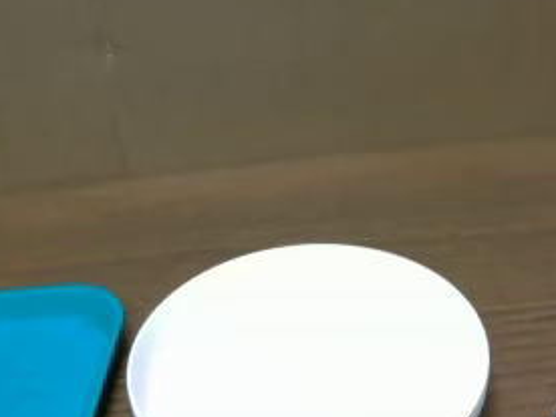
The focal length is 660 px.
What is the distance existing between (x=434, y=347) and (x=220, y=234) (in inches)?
8.32

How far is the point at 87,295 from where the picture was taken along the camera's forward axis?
0.43m

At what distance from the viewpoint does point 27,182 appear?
2.119 feet

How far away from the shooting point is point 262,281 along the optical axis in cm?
40.9

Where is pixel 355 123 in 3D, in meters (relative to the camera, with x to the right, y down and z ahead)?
(0.071, -0.079, 0.613)

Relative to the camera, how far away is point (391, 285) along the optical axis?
1.286 ft

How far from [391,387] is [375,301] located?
0.06 m

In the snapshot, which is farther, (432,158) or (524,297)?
(432,158)

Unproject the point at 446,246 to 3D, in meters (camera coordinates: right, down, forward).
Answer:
(0.116, 0.026, 0.464)

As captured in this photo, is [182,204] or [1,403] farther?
[182,204]

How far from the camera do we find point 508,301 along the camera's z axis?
15.84 inches

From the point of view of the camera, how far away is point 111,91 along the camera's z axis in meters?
0.60

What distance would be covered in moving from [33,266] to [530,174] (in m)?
0.41

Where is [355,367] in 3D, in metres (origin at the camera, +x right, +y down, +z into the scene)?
(0.041, 0.085, 0.355)

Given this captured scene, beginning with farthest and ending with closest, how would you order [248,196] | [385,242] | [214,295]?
[248,196] → [385,242] → [214,295]

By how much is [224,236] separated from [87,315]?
0.423 ft

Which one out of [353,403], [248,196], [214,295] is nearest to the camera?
[353,403]

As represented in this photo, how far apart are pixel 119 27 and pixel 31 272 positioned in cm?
23.4

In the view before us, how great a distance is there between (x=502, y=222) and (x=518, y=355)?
14.3 centimetres

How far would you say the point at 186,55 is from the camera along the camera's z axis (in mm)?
587

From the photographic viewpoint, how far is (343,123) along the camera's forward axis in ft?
2.01

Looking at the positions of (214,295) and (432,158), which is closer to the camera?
(214,295)

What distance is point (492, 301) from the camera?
0.40 m
